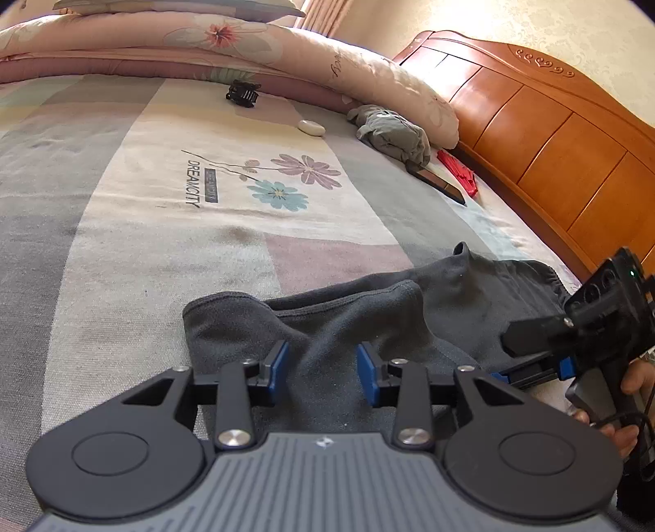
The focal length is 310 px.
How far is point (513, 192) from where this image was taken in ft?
2.914

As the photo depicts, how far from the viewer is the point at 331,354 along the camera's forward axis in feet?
0.561

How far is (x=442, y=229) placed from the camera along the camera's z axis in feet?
1.519

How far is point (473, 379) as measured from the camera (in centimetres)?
8.8

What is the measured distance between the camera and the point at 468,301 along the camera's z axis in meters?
0.319

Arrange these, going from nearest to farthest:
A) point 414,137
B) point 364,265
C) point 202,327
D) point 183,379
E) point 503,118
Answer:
point 183,379
point 202,327
point 364,265
point 414,137
point 503,118

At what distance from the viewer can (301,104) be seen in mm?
752

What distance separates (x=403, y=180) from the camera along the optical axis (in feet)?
1.845

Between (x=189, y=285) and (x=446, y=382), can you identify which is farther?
(x=189, y=285)

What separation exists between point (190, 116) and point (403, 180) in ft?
1.347

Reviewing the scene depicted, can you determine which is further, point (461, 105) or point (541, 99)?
point (461, 105)

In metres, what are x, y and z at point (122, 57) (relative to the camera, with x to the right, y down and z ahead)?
(-0.507, -0.547, 0.489)

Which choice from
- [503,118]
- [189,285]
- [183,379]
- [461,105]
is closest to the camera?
[183,379]

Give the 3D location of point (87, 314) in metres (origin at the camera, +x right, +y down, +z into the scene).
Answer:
(-0.153, 0.025, 0.152)

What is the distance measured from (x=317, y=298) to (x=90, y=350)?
0.160 m

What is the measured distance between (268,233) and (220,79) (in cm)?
62.6

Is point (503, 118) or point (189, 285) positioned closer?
point (189, 285)

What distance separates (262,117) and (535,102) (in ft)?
3.362

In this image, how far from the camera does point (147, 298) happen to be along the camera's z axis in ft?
0.597

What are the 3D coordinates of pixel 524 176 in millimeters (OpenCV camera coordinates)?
(700, -345, 862)

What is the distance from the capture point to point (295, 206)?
346 mm

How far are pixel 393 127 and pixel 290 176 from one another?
14.38 inches

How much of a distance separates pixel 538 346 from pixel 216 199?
30.1 centimetres
